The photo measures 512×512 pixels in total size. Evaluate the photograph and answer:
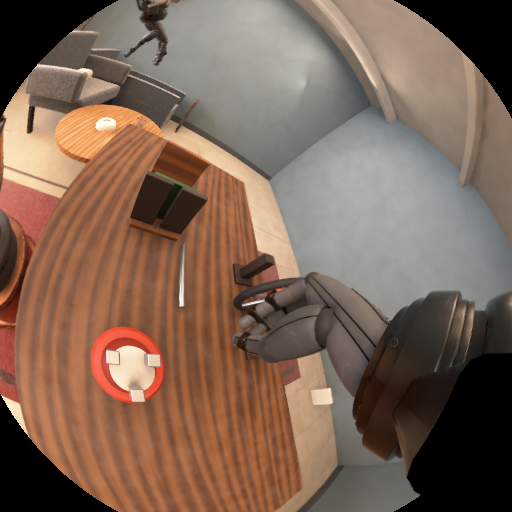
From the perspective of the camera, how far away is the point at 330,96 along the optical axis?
7.123ft

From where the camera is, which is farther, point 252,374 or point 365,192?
point 365,192

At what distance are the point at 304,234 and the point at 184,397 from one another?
2894 millimetres

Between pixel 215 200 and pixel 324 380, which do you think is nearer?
pixel 215 200

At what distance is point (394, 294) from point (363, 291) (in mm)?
436

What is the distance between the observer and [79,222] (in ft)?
0.818

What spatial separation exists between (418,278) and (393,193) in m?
1.246

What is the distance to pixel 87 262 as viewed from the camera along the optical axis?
243 mm

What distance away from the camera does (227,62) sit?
153.1 centimetres

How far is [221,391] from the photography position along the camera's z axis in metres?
0.323

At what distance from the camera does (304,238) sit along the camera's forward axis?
113.49 inches

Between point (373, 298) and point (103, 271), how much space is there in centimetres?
246.6

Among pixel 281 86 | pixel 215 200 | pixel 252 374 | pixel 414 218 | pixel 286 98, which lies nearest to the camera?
pixel 252 374

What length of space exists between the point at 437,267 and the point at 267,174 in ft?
12.379

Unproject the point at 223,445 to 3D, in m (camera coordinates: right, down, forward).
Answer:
(-0.076, 0.444, 0.231)

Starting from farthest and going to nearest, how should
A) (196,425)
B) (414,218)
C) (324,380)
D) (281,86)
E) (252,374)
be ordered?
(281,86) → (324,380) → (414,218) → (252,374) → (196,425)

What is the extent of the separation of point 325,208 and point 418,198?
1555 millimetres

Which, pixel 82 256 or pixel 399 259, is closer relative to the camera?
pixel 82 256

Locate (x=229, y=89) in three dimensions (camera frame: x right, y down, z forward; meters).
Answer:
(-0.451, -2.831, 1.998)

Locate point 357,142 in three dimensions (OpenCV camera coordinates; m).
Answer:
(1.905, -2.130, 2.416)

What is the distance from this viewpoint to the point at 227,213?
0.680m

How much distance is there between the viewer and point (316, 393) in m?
1.550

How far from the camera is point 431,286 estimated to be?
51.43 inches
